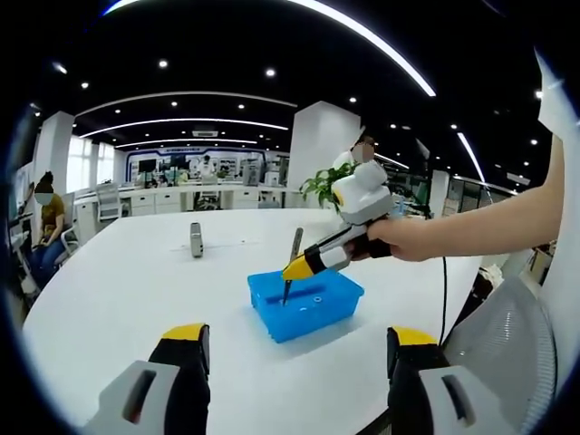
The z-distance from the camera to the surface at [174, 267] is 382 mm.
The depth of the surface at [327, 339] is 251 mm.
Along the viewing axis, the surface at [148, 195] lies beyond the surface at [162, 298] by 1533 mm.
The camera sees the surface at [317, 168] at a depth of 2855 mm.
